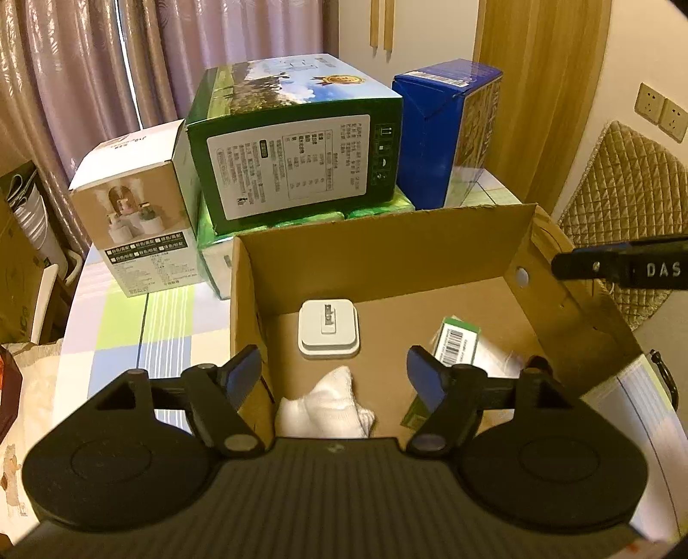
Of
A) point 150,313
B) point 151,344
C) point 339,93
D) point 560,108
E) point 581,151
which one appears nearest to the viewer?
point 339,93

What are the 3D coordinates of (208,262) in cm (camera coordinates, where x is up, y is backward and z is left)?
(1.2, -33.6, 14.1)

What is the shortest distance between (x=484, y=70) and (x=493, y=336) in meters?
0.424

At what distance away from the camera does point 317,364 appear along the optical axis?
1.090 ft

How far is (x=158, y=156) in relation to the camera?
11.08 inches

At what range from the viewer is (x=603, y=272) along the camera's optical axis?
0.143m

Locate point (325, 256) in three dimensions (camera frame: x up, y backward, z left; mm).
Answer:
(17, -316, 10)

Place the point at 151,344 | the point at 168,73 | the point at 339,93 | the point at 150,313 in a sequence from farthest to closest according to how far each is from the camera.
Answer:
the point at 168,73, the point at 150,313, the point at 151,344, the point at 339,93

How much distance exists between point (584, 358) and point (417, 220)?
0.243 meters

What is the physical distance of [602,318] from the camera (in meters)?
0.235

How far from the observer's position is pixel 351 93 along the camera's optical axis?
269 millimetres

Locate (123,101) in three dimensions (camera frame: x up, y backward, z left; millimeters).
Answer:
(655, -896, 810)

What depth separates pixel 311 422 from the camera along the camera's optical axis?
255 millimetres

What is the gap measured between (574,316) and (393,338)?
0.211m

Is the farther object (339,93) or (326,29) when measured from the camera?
(326,29)

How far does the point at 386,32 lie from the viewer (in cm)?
69.2

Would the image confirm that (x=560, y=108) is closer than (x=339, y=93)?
No

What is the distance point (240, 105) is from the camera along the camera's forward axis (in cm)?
25.4

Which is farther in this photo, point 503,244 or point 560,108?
point 560,108

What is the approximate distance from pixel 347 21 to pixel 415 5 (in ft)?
1.473

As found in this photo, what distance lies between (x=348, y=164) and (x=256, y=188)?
0.094 meters

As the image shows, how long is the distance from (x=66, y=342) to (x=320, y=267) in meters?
0.378

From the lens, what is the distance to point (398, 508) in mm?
43
